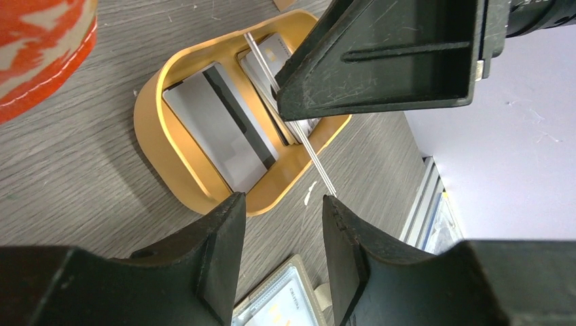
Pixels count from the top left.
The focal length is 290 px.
Prompt: Tell me the distance from the viewpoint to the spot at column 121, row 161. (Unit: mm)
Response: 162 millimeters.

Prompt: Depth comparison between the spot at column 291, row 84 and the spot at column 132, row 154: which is farther?
Response: The spot at column 132, row 154.

Prompt: If I'm looking through this camera, how far away is the spot at column 40, row 119, in mm?
Response: 140 millimeters.

Prompt: Camera distance of the spot at column 488, row 59, in mm?
Response: 129 millimeters.

Prompt: the depth at the spot at column 456, row 70, in mm?
Response: 121 millimeters.

